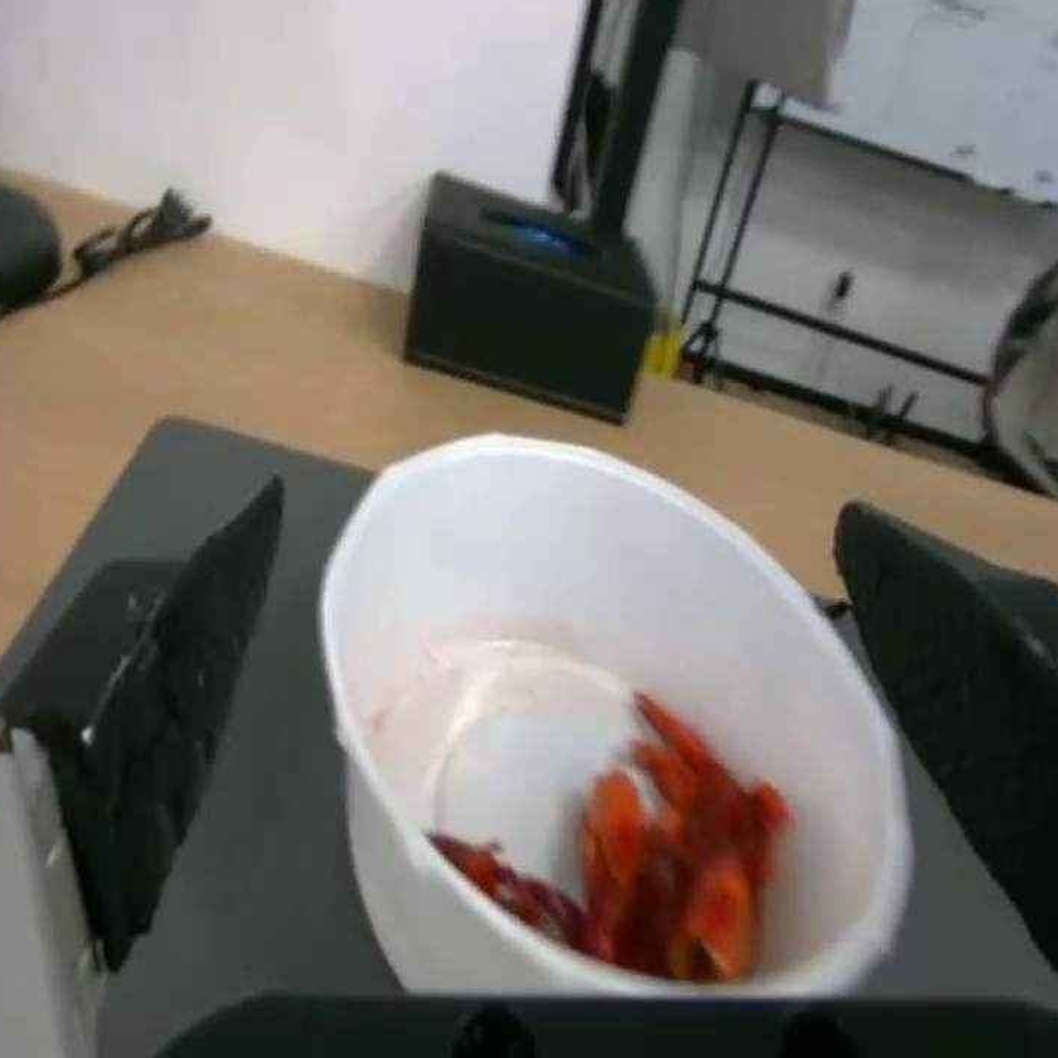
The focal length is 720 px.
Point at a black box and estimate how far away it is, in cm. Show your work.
Location: (533, 306)
Opposite edges: (418, 265), (649, 333)
Size in pixels = sqrt((649 - 418)^2 + (333 - 265)^2) = 241 px
Real size: about 19.6 cm
Depth = focal length * real size / size in pixels = 720 * 19.6 / 241 = 58.6 cm
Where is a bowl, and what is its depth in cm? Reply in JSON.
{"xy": [518, 580], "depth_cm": 38.0}
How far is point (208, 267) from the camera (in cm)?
64.6
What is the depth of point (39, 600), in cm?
35.5
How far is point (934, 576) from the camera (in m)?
0.100
